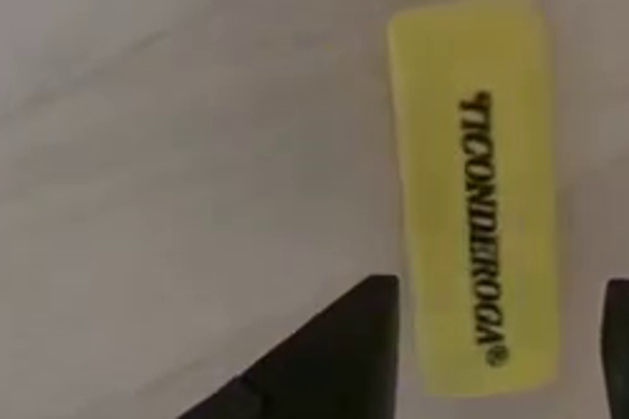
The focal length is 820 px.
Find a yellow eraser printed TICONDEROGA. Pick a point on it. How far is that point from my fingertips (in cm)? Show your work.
Where the fingertips would meet: pixel (497, 313), depth ≈ 11.0 cm
Yellow eraser printed TICONDEROGA: pixel (473, 44), depth ≈ 11.8 cm
Forward = object depth − fingertip depth = 11.8 − 11.0 = 0.8 cm
Right of the fingertips ≈ -0.3 cm
Down from the fingertips ≈ -3.7 cm
Distance = √(forward² + right² + down²) = √(0.8² + (-0.3)² + (-3.7)²) = 3.8 cm
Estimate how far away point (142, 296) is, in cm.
12.9
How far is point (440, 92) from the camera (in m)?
0.119
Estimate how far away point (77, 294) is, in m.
0.128
